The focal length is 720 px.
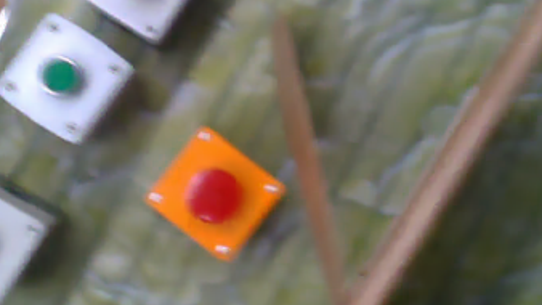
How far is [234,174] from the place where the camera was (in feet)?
1.762

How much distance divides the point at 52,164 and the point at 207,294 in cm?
16.7

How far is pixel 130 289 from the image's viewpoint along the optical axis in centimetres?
59.8

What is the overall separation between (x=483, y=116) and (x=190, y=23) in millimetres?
312

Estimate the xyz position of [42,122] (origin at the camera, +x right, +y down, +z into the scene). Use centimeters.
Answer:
(-16.4, -2.1, 52.0)

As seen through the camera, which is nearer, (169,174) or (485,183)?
(169,174)

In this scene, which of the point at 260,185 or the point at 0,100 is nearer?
the point at 260,185

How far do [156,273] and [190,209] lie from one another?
11.1 cm

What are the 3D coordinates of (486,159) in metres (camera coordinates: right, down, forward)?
(0.182, 0.006, 0.613)

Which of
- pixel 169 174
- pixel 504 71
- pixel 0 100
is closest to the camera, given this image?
pixel 504 71

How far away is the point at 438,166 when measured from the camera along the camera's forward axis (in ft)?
1.174

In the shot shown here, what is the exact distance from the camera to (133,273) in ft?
1.962

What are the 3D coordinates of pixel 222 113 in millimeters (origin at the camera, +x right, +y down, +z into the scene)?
(-41, -33, 602)

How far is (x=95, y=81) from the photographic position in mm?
522

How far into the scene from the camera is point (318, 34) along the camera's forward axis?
0.605 metres

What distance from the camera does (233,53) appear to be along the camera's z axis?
60.2cm

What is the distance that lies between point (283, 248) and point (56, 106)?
216 mm

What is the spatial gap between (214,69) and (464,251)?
0.851 feet

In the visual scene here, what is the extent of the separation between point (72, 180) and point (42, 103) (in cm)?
9.6

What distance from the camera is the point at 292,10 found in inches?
23.78

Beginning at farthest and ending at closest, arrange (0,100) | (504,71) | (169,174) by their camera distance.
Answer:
(0,100) > (169,174) > (504,71)

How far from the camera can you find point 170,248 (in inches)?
23.61

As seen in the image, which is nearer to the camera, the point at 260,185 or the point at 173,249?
the point at 260,185
